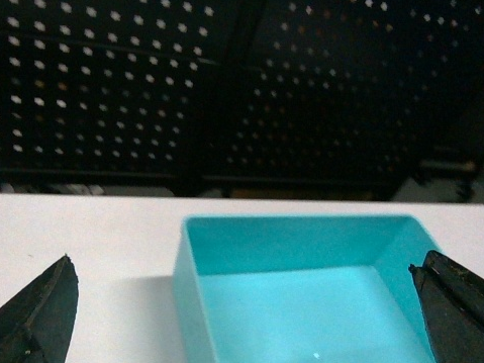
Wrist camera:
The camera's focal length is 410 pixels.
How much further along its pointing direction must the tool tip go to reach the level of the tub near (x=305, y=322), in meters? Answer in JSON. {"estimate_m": 0.255}
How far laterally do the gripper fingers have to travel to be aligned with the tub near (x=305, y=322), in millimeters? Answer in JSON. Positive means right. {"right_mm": 102}
